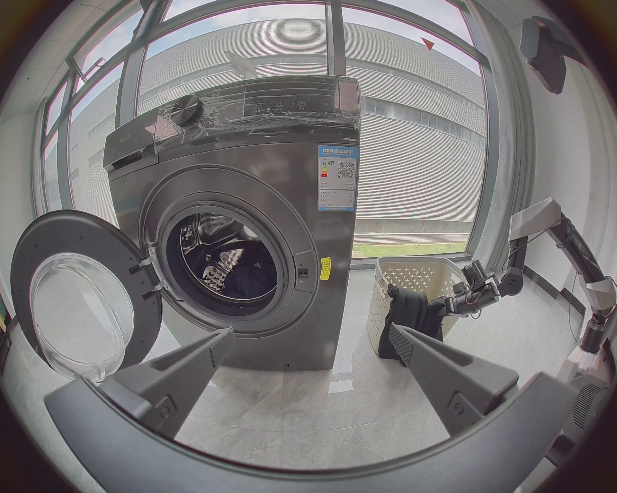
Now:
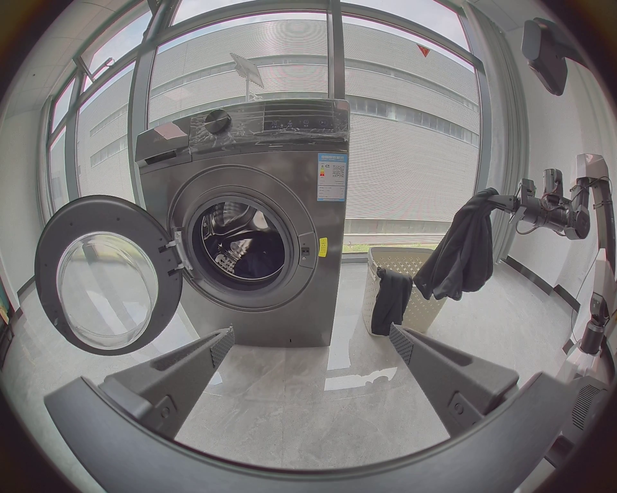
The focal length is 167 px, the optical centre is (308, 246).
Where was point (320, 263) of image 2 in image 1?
[321, 285]
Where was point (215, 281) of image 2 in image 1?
[198, 305]
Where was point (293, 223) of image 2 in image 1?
[287, 238]
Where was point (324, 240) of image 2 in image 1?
[327, 260]
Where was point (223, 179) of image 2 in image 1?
[196, 184]
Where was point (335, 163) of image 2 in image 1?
[342, 159]
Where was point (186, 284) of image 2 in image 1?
[167, 306]
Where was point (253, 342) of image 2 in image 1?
[247, 365]
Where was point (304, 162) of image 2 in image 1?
[299, 159]
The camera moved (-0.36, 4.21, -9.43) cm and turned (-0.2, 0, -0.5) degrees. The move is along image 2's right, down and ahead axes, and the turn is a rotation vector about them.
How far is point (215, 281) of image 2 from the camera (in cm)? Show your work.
Same point in image 1: (198, 305)
Lens distortion: too large to triangulate
Depth by eye ≈ 49.0 cm
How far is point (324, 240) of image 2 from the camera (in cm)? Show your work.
Same point in image 1: (327, 260)
Lens distortion: small
Without the rotation = (327, 260) rotated by (0.2, 0, 0.5) degrees = (327, 260)
Shift in y = 260 - 240 = 20 px
Pixels from centre = 260 - 246 = 14 px
Depth = (focal length · move down - pixels from centre · move ahead) / shift = (167 · 4.21 - 14 · (-9.43)) / 20 = (703.07 - (-132.02)) / 20 = 835.09 / 20 = 41.8 cm
